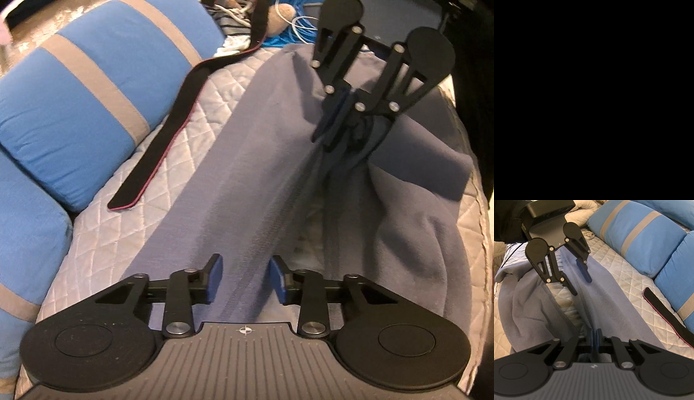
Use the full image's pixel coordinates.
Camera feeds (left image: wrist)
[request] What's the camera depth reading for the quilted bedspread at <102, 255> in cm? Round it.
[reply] 26
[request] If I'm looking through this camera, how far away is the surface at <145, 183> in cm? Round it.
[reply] 31
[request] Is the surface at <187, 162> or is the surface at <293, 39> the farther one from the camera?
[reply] surface at <293, 39>
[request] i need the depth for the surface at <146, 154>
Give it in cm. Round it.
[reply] 35
